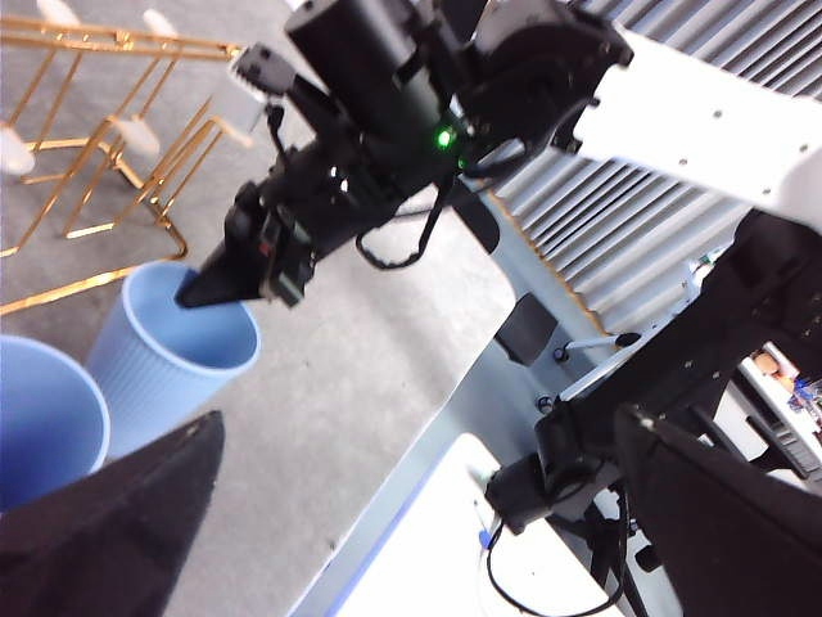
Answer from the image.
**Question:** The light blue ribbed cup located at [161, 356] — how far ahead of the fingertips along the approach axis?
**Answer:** 6.3 in

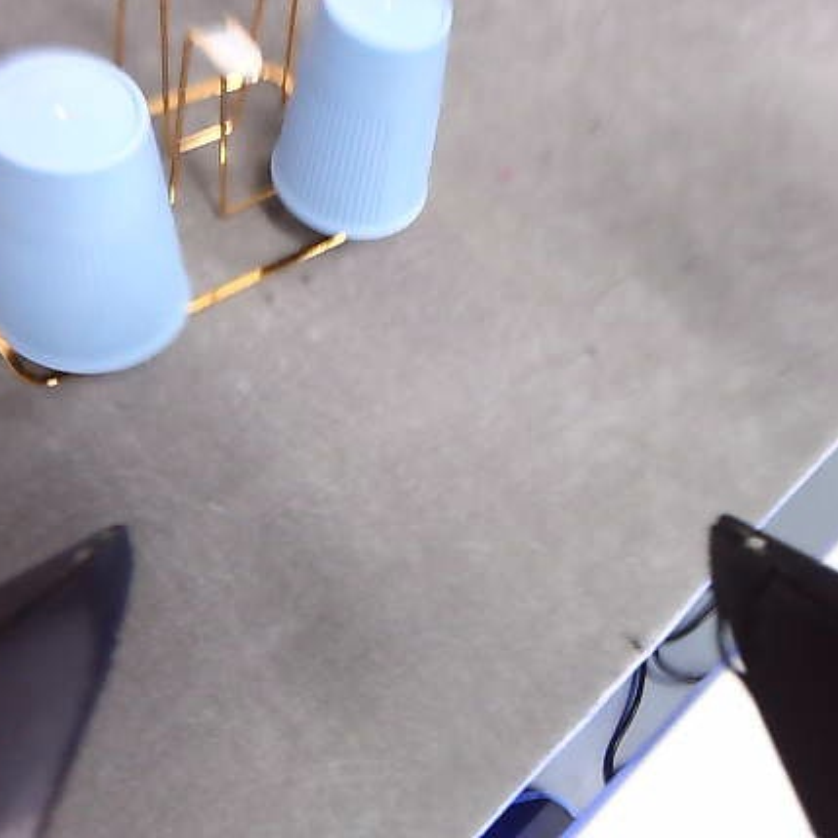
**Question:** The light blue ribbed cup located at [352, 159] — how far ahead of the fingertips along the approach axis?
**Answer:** 12.4 in

